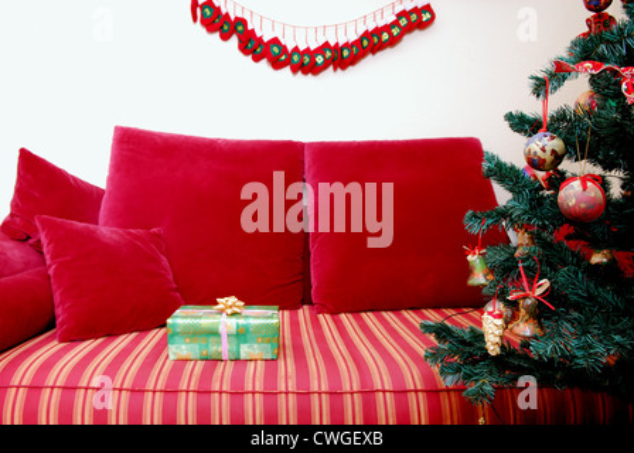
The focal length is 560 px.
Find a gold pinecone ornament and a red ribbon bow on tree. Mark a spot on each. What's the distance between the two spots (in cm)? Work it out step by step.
Gold pinecone ornament: pixel (496, 324), depth: about 90.5 cm
Red ribbon bow on tree: pixel (532, 290), depth: about 97.5 cm
Offset in the image plane: about 9.9 cm
Depth offset = 97.5 - 90.5 = 7.0 cm
Distance = sqrt(offset in the image plane^2 + depth offset^2) = sqrt(9.9^2 + 7.0^2) = 12.1 cm
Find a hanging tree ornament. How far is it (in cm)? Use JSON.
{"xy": [582, 193], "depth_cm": 87.9}
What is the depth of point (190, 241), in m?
1.344
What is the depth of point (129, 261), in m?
1.196
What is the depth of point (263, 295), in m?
1.357
